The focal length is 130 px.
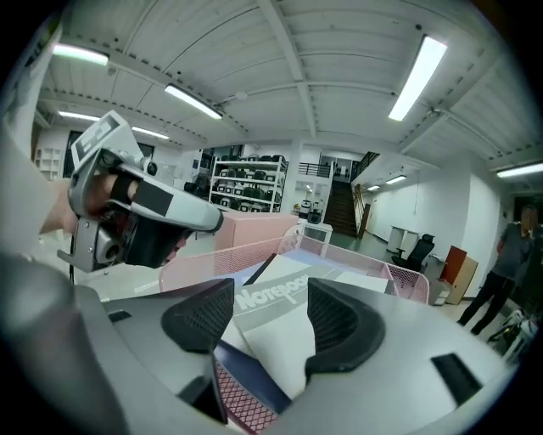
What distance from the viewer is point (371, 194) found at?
4588 millimetres

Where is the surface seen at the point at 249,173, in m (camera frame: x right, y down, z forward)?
(-0.515, -1.069, 3.187)

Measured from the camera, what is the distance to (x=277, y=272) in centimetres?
20.7

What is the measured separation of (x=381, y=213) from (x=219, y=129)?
644.4 centimetres

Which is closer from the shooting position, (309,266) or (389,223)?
(309,266)

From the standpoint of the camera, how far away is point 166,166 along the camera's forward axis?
428.3 centimetres

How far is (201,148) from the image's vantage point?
4.379 m

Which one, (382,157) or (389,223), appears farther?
(389,223)

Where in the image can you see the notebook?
(284, 319)

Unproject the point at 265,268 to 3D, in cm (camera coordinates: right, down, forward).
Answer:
(-0.8, 9.4, 21.5)

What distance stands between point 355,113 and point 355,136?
30.43 inches

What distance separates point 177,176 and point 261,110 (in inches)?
186.12

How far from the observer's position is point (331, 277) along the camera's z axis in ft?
0.692

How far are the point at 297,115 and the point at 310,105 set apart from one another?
0.595 meters

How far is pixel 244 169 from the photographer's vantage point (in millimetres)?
3653

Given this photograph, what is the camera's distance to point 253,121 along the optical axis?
2.710 metres

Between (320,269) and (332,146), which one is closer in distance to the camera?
(320,269)

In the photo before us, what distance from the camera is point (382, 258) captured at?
2571 millimetres
